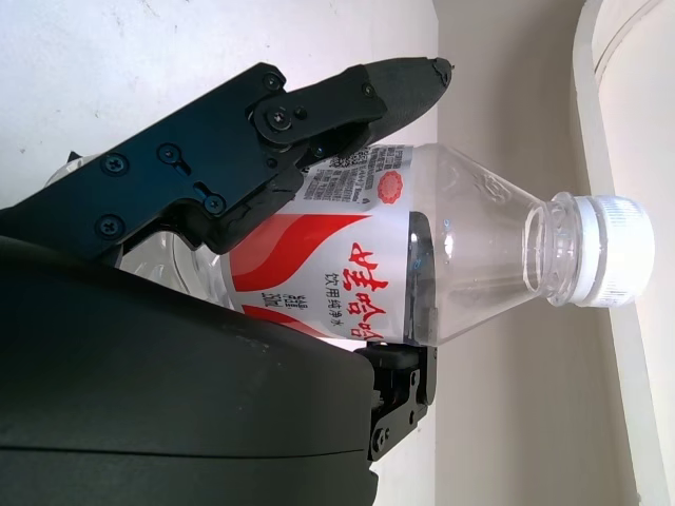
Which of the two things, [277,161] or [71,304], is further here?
[277,161]

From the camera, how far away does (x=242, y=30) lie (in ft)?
0.818

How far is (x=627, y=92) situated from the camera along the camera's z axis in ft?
2.571

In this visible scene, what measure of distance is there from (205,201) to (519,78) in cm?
92.9

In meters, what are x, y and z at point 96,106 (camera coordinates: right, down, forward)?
(-0.098, -0.058, 0.161)

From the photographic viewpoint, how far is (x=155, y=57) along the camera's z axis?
0.189 m

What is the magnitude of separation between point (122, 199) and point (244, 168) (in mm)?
21

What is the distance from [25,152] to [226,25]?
144mm

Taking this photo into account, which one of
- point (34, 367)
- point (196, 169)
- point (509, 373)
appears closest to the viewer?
point (34, 367)

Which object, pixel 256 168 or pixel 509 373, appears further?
pixel 509 373

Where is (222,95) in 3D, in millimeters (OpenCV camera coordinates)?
(-23, -30, 78)

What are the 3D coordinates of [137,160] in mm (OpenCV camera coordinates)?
(-35, -16, 69)

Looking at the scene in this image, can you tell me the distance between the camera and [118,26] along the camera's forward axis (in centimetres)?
17.2

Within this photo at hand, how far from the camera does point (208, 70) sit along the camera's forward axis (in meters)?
0.220

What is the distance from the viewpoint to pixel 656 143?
74.5 cm

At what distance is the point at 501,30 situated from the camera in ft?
2.801

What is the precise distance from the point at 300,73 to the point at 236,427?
0.959ft

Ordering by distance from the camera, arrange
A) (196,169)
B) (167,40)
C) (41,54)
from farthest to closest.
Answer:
(167,40)
(41,54)
(196,169)

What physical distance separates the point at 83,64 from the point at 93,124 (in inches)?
0.89

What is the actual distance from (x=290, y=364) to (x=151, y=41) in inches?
7.21

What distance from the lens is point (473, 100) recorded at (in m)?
0.879

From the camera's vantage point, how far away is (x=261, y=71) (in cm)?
8.3
